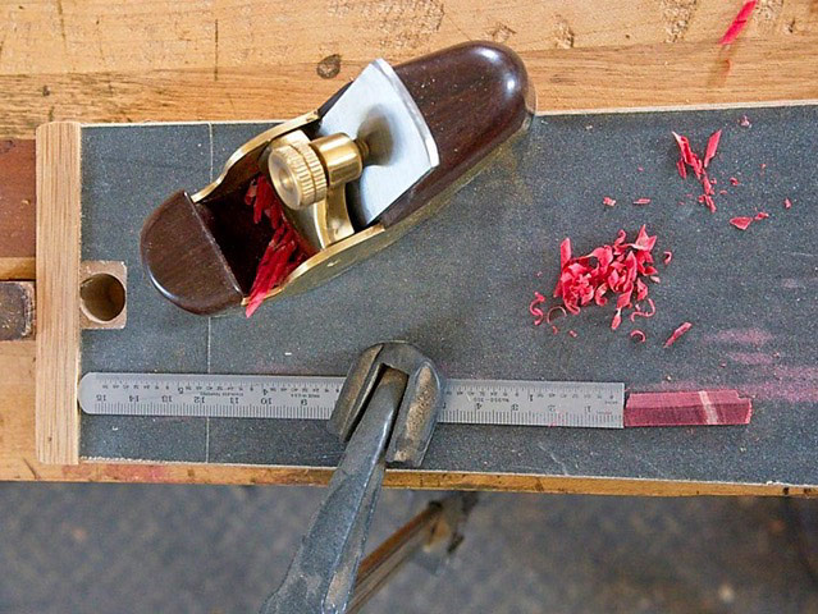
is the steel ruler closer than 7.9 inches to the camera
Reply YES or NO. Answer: NO.
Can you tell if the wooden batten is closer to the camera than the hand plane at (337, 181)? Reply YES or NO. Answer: NO.
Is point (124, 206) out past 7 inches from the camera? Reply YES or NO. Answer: YES.
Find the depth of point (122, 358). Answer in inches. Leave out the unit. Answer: 13.8
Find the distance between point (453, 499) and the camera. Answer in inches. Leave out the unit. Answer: 16.7
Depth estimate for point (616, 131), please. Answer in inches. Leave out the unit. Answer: 12.8
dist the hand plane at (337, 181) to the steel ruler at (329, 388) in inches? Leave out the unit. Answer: 2.9
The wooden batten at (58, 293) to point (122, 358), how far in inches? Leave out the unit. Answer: 1.1
